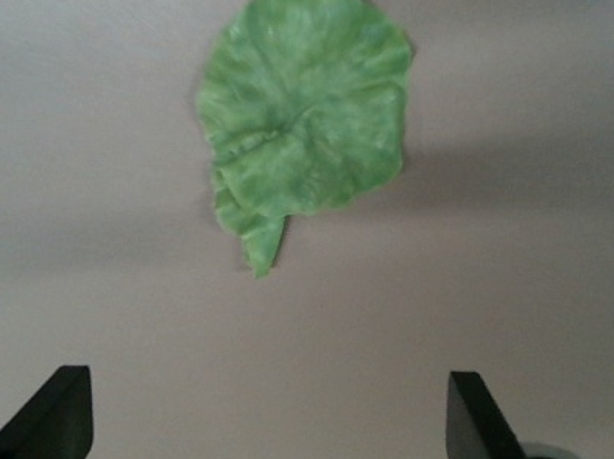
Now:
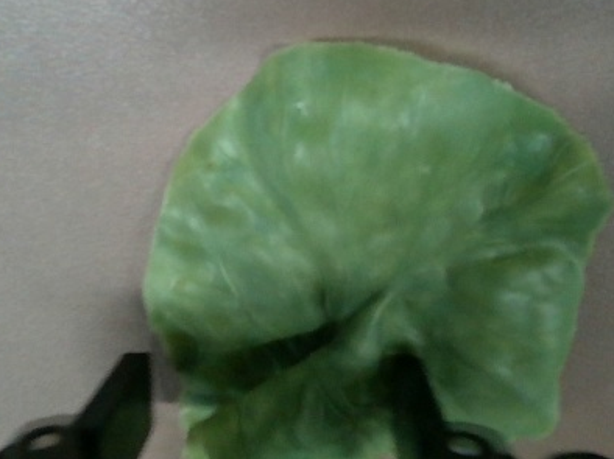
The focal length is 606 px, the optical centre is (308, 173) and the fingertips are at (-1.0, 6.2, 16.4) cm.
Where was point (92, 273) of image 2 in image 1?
[174, 90]
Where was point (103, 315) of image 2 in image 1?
[178, 112]
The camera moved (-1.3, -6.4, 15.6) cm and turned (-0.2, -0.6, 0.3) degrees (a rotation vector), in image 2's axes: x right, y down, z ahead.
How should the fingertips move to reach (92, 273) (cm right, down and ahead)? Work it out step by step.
Same point in image 1: (174, 90)
Lens distortion: small
With the camera's turn undone = (174, 90) rotated by (0.2, 0.6, -0.3) degrees = (180, 89)
Parallax in y = 89 - 273 = -184 px
Pixels from centre = 89 - 173 = -84 px
Depth = (focal length * move down - pixels from centre * move ahead) / parallax = (606 * (-6.4) - (-84) * 15.6) / (-184) = (-3878.4 - (-1310.4)) / (-184) = -2568 / (-184) = 14.0 cm
Right of the camera = (x - centre x) * depth / focal length = (92 - 308) * 14.0 / 606 = -5.0 cm
Down from the camera = (y - centre y) * depth / focal length = (273 - 173) * 14.0 / 606 = 2.3 cm
From the fingertips = (right, down, depth) - fingertips = (-5.0, 2.3, 14.0) - (-1.0, 6.2, 16.4) = (-4.0, -3.9, -2.4) cm
Between the fingers? no
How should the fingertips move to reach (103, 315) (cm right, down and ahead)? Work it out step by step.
Same point in image 1: (178, 112)
Lens distortion: small
With the camera's turn undone = (178, 112) rotated by (0.2, 0.6, -0.3) degrees = (184, 111)
Parallax in y = 111 - 315 = -204 px
Pixels from centre = 111 - 173 = -62 px
Depth = (focal length * move down - pixels from centre * move ahead) / parallax = (606 * (-6.4) - (-62) * 15.6) / (-204) = (-3878.4 - (-967.2)) / (-204) = -2911.2 / (-204) = 14.3 cm
Right of the camera = (x - centre x) * depth / focal length = (103 - 308) * 14.3 / 606 = -4.8 cm
Down from the camera = (y - centre y) * depth / focal length = (315 - 173) * 14.3 / 606 = 3.4 cm
From the fingertips = (right, down, depth) - fingertips = (-4.8, 3.4, 14.3) - (-1.0, 6.2, 16.4) = (-3.8, -2.8, -2.1) cm
Between the fingers? no
